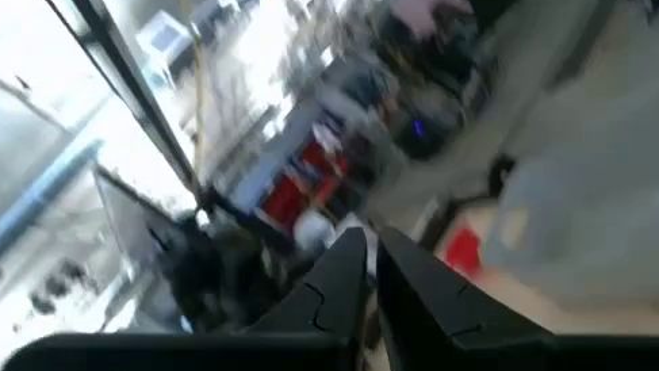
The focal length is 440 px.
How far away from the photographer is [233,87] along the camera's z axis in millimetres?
4054

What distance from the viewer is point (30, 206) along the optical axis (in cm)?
310.8

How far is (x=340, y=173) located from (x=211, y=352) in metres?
4.873

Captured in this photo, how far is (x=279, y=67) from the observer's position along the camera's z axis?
447.2 cm

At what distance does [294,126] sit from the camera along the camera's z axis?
4.750 metres

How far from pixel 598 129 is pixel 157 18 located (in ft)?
10.447

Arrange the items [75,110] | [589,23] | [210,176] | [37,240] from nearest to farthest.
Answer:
[75,110]
[37,240]
[589,23]
[210,176]

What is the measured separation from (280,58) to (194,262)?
13.300 feet

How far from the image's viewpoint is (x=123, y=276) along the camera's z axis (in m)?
3.781

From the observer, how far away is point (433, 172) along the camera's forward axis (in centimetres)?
457.4

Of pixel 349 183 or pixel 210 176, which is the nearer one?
pixel 210 176

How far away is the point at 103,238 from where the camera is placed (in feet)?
12.134

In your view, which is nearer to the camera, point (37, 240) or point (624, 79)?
point (624, 79)

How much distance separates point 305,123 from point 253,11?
1.410m

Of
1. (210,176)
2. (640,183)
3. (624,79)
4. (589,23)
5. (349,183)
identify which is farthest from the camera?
(349,183)

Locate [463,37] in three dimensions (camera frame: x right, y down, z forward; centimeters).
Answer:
(141.8, -156.9, 457.6)

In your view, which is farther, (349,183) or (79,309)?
(349,183)

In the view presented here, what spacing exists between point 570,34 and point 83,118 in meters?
3.974

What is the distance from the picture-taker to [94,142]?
3184 millimetres

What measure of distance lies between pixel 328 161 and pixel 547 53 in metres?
2.388

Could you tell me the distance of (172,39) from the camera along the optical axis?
317.9cm

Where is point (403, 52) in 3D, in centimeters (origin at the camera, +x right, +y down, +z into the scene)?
(79.2, -142.0, 461.6)

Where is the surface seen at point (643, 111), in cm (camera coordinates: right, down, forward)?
(26.2, -6.2, 36.1)
